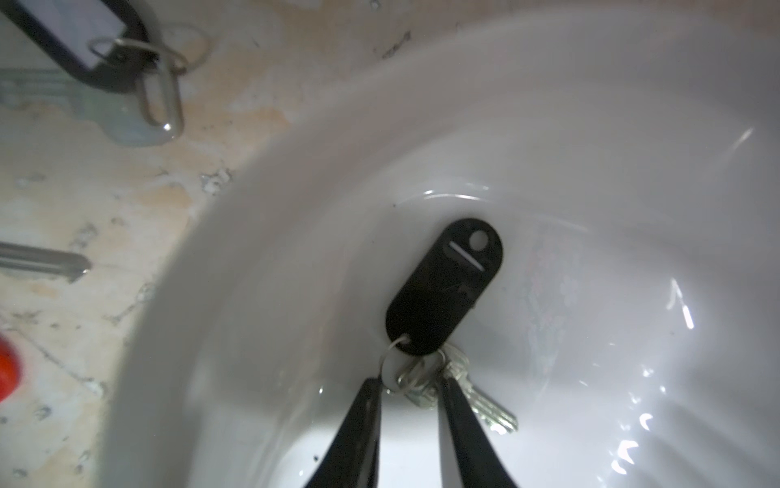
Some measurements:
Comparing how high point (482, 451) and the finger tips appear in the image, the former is lower.
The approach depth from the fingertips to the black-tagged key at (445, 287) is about 1.3 cm.
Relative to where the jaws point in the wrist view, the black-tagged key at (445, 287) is 3.3 cm up.
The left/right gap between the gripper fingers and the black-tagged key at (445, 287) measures 1.5 cm to the right.
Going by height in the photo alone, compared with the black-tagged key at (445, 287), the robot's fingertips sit lower.
